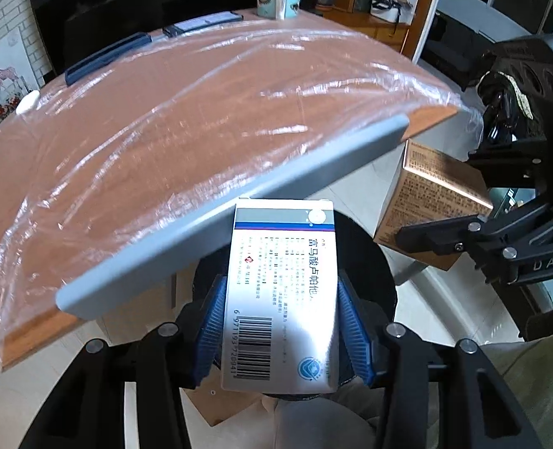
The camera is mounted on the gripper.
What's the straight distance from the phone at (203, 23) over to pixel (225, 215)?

41.0 cm

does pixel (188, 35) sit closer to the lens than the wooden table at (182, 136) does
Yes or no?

No

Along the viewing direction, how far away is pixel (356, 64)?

27.6 cm

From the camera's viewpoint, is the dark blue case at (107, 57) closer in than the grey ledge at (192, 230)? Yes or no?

No

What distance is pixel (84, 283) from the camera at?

11.2 cm

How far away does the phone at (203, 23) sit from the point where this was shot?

33.5 cm

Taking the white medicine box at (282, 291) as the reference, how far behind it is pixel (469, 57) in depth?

174.9 cm

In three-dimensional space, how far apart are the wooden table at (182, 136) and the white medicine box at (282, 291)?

15.4 cm

